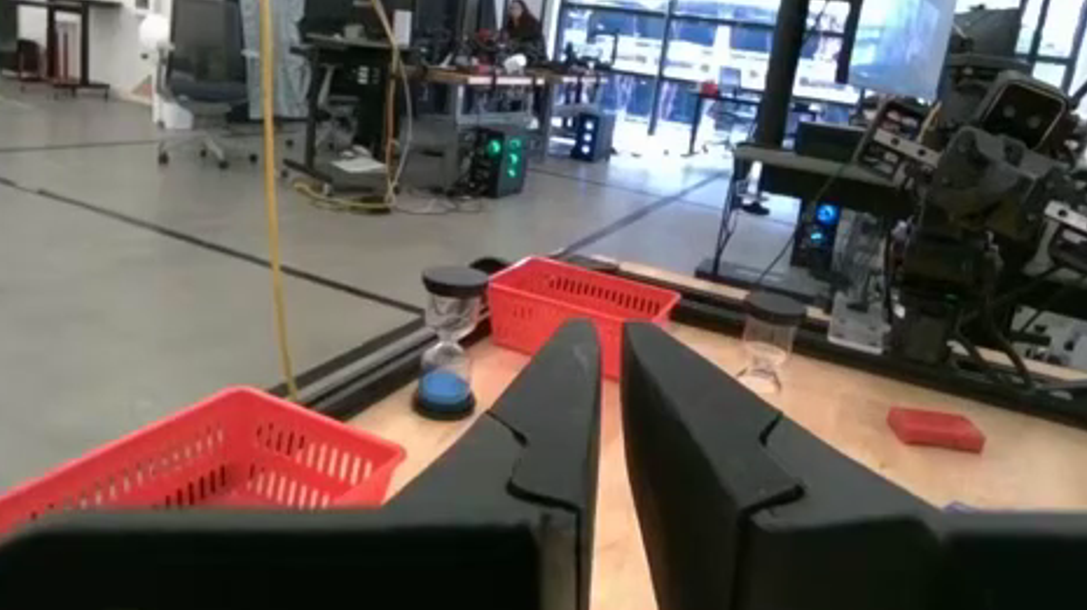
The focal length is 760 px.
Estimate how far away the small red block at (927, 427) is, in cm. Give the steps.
Physical span ≈ 6.9 cm
Endpoints: (890, 422), (982, 436)
Span in pixels = √((982 − 890)² + (436 − 422)²) = 93 px
Depth = focal length × physical span ÷ span in pixels = 760 × 6.9 ÷ 93 = 56.4 cm
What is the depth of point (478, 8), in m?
5.146
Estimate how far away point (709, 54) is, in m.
5.006
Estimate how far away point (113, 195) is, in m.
3.840
